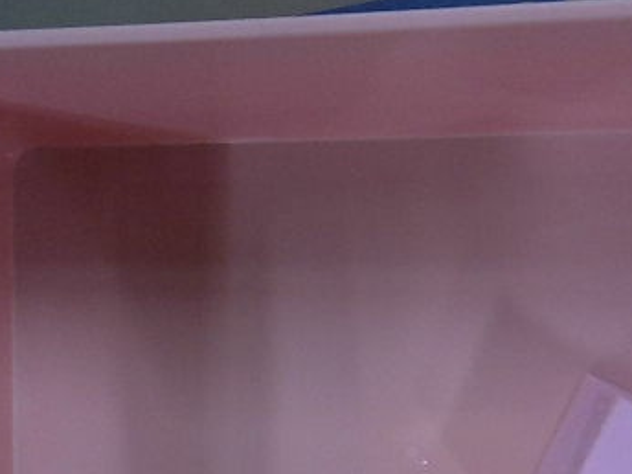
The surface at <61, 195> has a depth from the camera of 31.6 cm.
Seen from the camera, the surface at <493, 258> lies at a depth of 28.3 cm.
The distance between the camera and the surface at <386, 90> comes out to 24.4 cm.
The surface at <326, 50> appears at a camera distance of 21.2 cm.
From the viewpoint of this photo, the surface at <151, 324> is 30.6 cm away.
